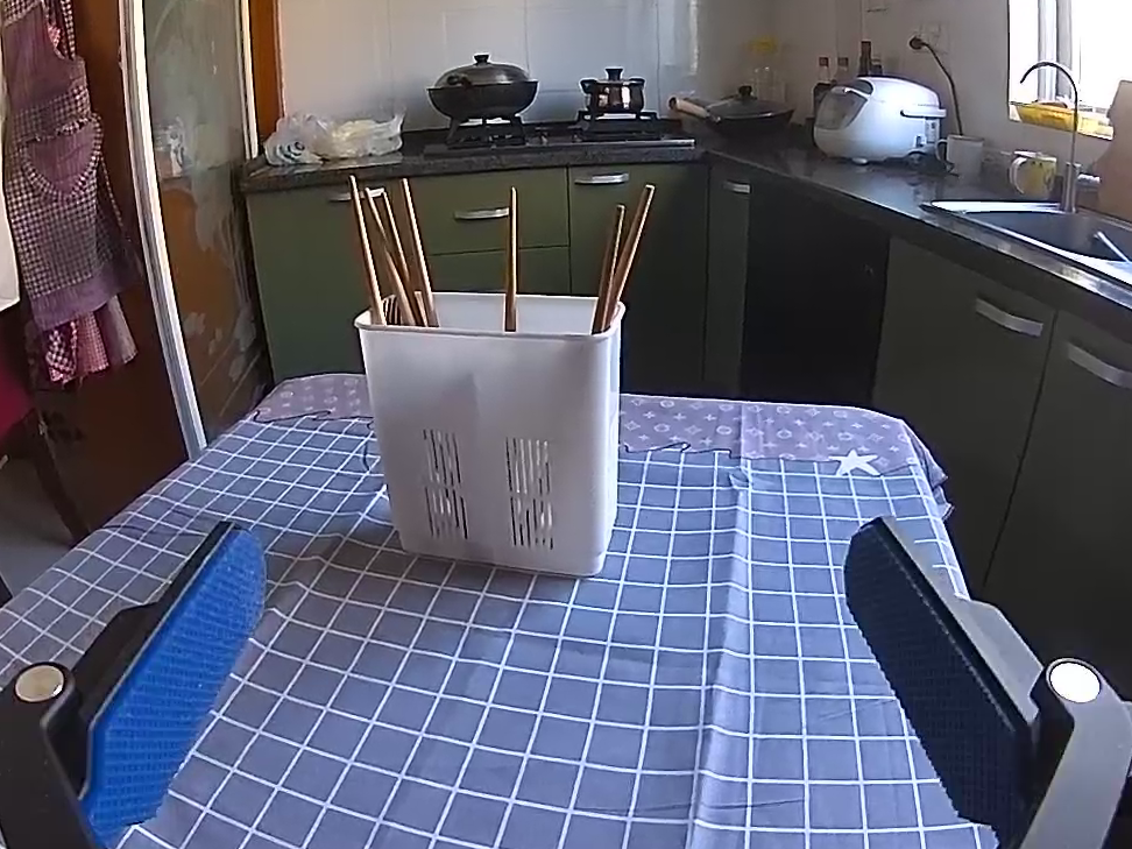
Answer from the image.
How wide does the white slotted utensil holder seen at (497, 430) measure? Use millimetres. It measures about 141 millimetres.
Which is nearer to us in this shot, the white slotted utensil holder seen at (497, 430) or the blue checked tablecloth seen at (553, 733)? Pretty sure it's the blue checked tablecloth.
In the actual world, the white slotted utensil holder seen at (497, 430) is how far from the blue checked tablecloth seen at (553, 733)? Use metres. roughly 0.164 metres
